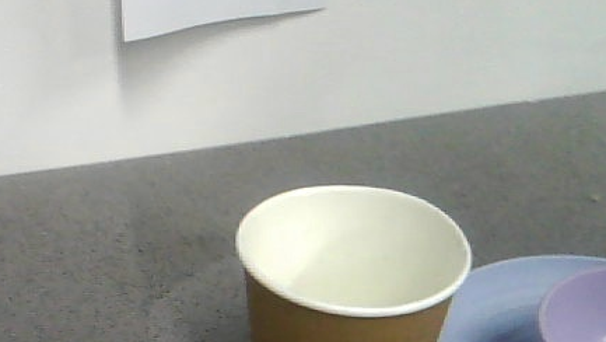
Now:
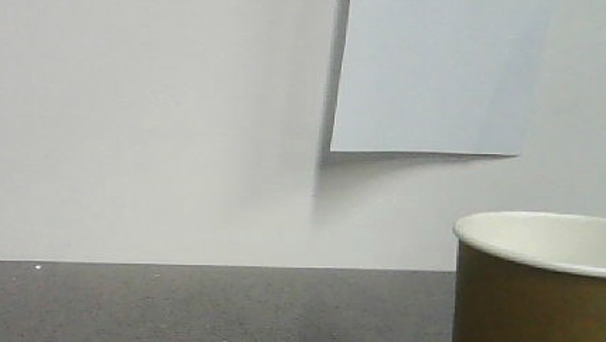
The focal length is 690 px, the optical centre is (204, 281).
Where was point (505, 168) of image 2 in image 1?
[315, 24]
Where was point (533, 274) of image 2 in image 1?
[312, 312]
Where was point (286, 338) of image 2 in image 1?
[107, 271]
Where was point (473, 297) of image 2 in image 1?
[262, 315]
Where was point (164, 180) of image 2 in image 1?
out of view
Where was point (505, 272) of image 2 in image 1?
[287, 305]
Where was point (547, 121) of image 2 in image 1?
out of view
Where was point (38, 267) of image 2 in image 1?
out of view
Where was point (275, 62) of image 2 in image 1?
out of view
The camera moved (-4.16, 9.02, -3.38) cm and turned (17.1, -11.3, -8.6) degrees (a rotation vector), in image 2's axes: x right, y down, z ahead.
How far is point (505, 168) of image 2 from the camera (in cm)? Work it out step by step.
Match in image 1: (315, 24)
Lens distortion: small
Corrected for the turn = (315, 24) rotated by (-17.1, 11.3, 8.6) degrees = (473, 262)
Shift in y = 262 - 168 = 94 px
Pixels from centre = 262 - 281 = -19 px
Depth = (focal length * move down - pixels from centre * move ahead) / shift = (690 * 9.02 - (-19) * (-3.38)) / 94 = (6223.8 - 64.22) / 94 = 6159.58 / 94 = 65.5 cm
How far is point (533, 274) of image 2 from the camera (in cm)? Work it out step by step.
Match in image 1: (312, 312)
Lens distortion: small
Corrected for the turn = (312, 312) rotated by (-17.1, 11.3, 8.6) degrees = (447, 565)
Shift in y = 565 - 274 = 291 px
Pixels from centre = 565 - 281 = 284 px
Depth = (focal length * move down - pixels from centre * move ahead) / shift = (690 * 9.02 - 284 * (-3.38)) / 291 = (6223.8 - (-959.92)) / 291 = 7183.72 / 291 = 24.7 cm
